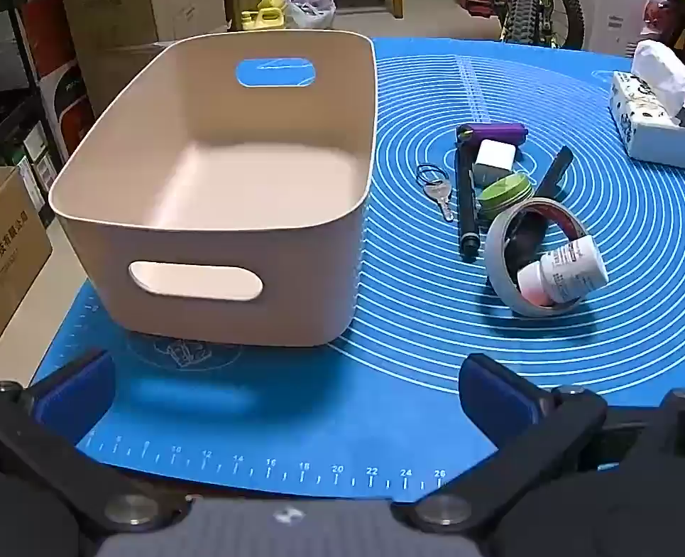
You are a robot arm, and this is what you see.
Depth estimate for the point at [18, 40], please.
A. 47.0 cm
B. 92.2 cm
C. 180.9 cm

B

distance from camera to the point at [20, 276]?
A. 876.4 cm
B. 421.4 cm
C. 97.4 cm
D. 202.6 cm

C

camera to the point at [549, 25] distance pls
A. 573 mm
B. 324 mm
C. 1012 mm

C

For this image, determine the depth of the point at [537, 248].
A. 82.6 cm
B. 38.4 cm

B

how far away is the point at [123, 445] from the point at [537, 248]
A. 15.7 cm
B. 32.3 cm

B

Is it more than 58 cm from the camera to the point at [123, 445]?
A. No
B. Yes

A

